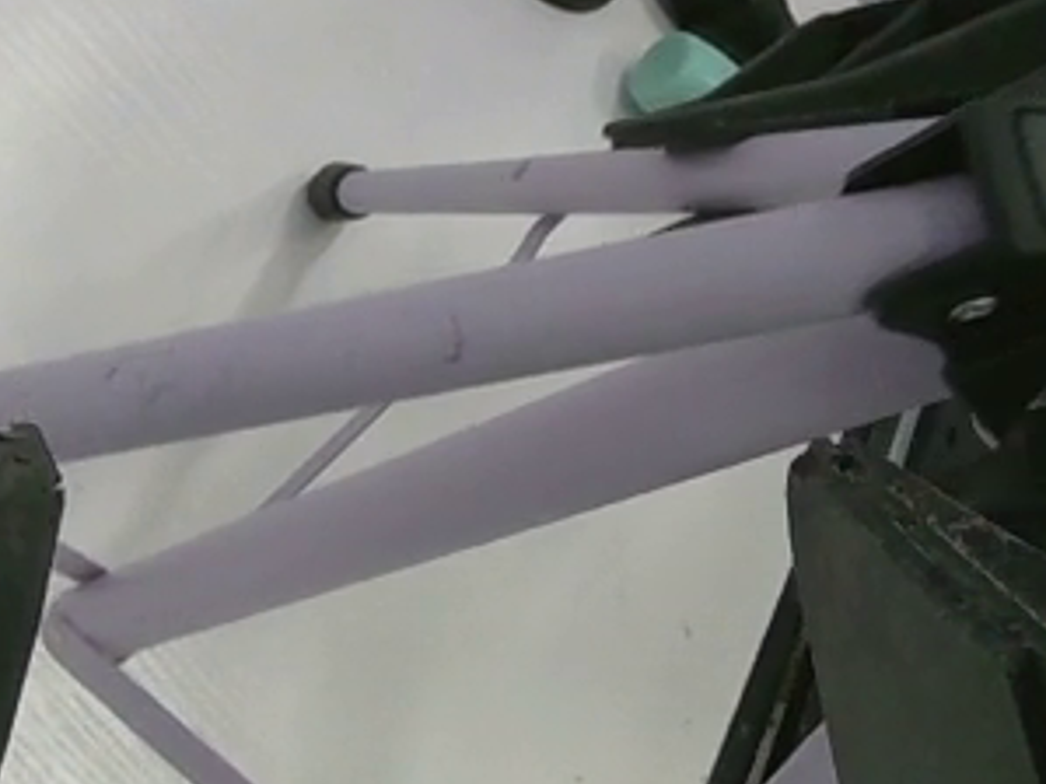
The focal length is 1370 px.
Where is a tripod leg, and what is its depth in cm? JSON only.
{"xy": [659, 425], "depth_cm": 19.2}
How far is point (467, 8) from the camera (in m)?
0.546
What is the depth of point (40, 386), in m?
0.169
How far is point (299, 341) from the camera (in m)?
0.160
